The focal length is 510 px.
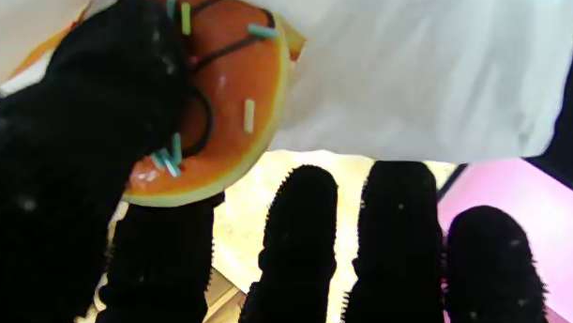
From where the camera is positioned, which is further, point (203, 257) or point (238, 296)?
point (238, 296)

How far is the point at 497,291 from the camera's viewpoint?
0.114 m

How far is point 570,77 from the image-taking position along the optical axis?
16.4 centimetres

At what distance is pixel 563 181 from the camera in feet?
0.447

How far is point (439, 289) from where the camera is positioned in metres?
0.122

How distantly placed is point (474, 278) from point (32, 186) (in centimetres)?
9.4

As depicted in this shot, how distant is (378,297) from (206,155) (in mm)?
51

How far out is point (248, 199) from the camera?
386 millimetres

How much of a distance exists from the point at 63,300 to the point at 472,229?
0.297ft

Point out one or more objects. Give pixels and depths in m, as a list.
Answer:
- orange-glazed mini donut (212, 103): 0.101 m

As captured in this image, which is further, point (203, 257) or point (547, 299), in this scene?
point (547, 299)

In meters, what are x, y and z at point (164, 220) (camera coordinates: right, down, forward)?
(-0.029, 0.014, 0.117)

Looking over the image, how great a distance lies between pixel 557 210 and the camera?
23.0 centimetres

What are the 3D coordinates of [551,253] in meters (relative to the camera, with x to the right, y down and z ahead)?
(0.117, 0.041, 0.244)

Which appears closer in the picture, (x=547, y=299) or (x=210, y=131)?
(x=210, y=131)

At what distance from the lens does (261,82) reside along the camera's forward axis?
0.102 metres

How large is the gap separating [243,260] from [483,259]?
34.5cm

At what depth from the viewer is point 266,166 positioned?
0.348m
